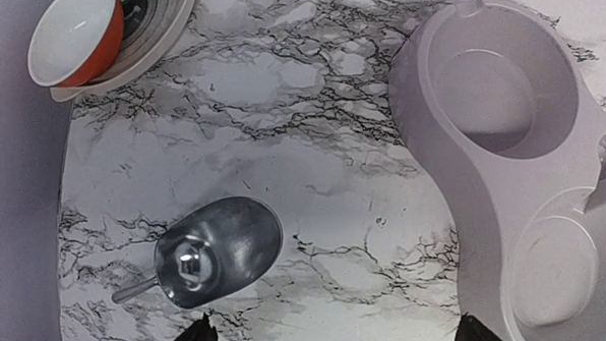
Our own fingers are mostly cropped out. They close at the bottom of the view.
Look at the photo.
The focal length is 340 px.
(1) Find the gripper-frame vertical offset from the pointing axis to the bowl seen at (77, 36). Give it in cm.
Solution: 9 up
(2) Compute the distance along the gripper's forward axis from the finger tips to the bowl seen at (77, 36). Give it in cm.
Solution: 22
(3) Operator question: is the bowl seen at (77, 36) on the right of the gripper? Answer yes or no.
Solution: No.
